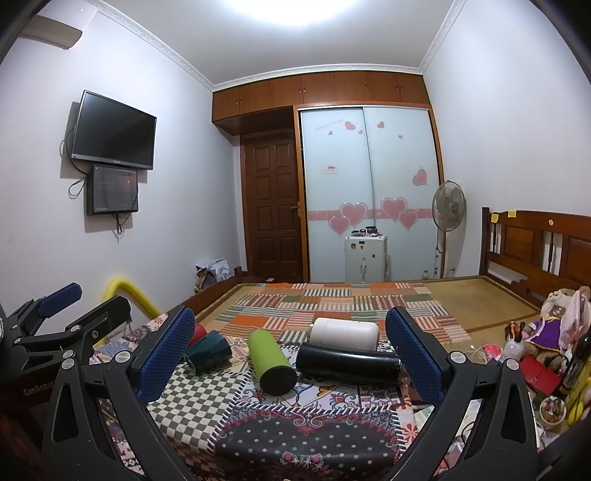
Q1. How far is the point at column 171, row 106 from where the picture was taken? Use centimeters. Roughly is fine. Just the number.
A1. 157

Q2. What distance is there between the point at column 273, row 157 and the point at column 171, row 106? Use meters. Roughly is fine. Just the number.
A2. 1.56

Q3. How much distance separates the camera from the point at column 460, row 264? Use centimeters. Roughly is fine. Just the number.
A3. 168

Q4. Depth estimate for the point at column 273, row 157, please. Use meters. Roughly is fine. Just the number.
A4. 2.88

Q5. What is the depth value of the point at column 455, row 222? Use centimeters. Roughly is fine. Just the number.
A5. 153

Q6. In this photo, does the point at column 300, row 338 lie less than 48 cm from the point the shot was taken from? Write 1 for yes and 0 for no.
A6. 0

